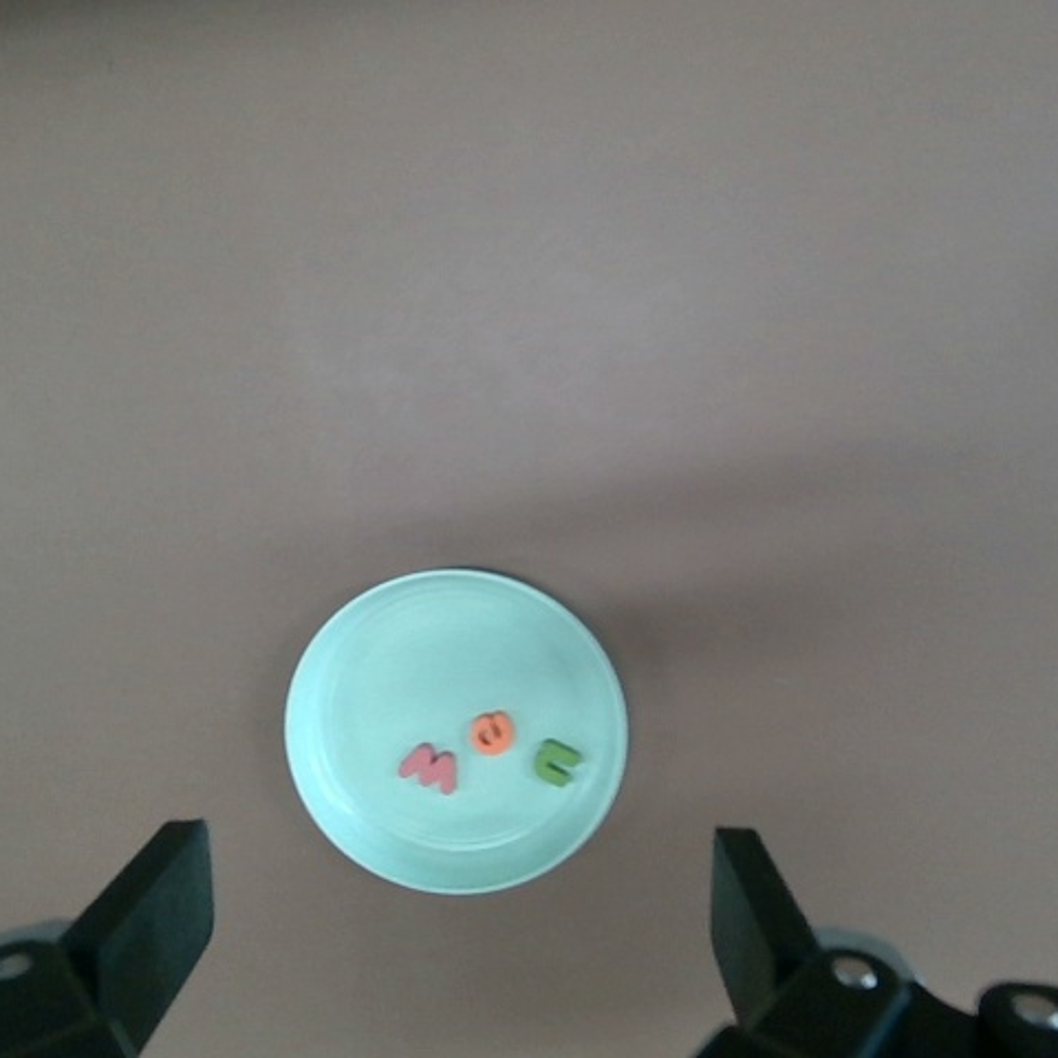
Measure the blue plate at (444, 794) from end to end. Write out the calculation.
True size ≈ 19.9 cm
Opposite edges: (304, 655), (609, 808)
Size in pixels = √((609 − 304)² + (808 − 655)²) = 341 px
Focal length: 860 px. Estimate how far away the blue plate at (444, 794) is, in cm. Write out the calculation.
Depth = focal length × true size ÷ size in pixels = 860 × 19.9 ÷ 341 = 50.2 cm
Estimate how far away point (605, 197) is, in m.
0.475
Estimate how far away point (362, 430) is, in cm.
49.8
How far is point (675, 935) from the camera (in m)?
0.536
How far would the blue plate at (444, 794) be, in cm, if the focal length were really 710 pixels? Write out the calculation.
Depth = focal length × true size ÷ size in pixels = 710 × 19.9 ÷ 341 = 41.4 cm
